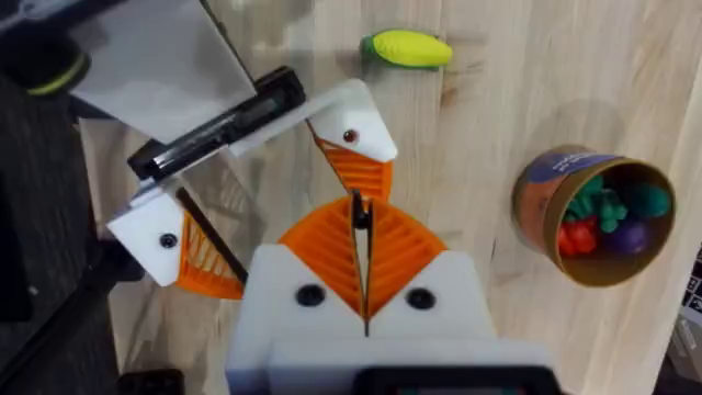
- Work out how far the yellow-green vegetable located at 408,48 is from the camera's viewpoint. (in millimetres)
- About 387 millimetres.
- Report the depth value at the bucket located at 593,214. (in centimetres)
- About 43.1 centimetres.
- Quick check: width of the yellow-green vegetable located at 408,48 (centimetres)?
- About 3.7 centimetres.
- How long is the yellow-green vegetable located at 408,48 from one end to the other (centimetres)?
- About 9.2 centimetres.
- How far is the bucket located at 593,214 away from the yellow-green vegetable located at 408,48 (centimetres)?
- About 26.5 centimetres.
